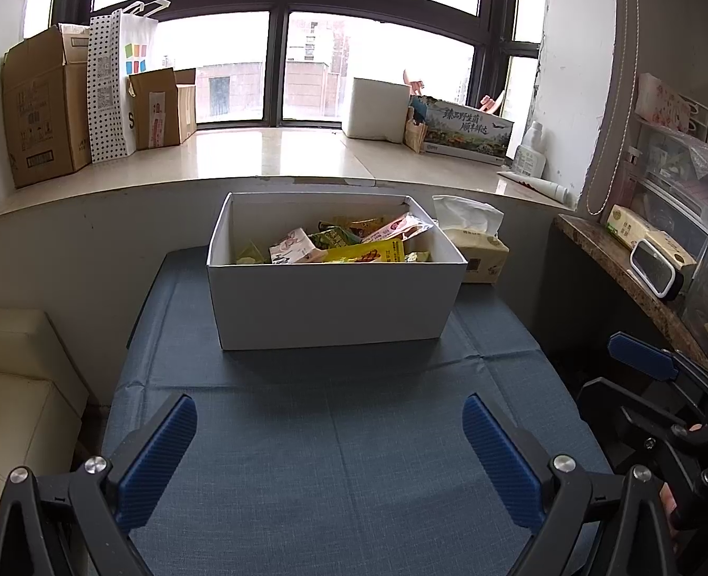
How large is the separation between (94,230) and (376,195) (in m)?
0.520

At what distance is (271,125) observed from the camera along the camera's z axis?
922mm

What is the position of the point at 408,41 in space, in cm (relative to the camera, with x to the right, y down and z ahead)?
(19.9, -83.8, 85.4)

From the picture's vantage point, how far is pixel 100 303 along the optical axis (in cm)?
53.9

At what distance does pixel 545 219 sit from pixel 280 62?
2.846ft

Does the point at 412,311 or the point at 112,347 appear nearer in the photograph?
the point at 412,311

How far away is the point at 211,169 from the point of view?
516mm

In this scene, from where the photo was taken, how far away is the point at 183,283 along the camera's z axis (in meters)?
0.448

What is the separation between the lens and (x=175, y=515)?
7.70 inches

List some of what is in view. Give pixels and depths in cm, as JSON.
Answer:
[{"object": "dotted paper bag", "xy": [115, 90], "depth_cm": 49.1}, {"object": "white box", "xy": [338, 305], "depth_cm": 35.4}]

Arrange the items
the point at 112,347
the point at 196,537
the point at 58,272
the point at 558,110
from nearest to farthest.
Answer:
the point at 196,537
the point at 58,272
the point at 112,347
the point at 558,110

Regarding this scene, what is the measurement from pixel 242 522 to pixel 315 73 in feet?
3.662

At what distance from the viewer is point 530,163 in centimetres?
75.5

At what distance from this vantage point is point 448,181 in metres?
0.613

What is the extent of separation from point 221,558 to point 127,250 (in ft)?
1.761

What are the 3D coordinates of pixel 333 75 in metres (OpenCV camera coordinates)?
(-0.055, -0.698, 0.892)

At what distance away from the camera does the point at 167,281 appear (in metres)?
0.448

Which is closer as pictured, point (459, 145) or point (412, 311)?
point (412, 311)
